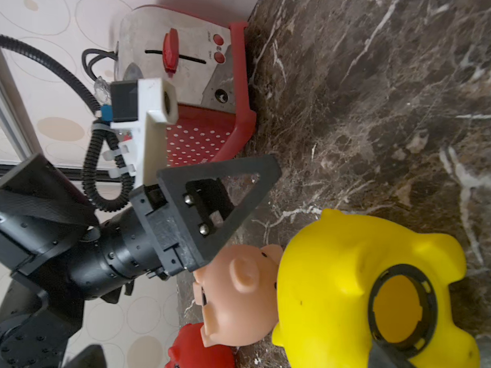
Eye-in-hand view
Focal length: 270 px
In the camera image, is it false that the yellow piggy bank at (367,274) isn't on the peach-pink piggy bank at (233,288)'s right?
Yes.
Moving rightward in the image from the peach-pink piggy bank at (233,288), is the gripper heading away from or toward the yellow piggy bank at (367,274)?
Toward.
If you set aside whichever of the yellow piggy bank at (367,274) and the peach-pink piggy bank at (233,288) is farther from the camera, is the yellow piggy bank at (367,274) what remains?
Yes.
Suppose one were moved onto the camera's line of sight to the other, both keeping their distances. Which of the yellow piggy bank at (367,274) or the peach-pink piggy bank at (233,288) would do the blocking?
The yellow piggy bank.
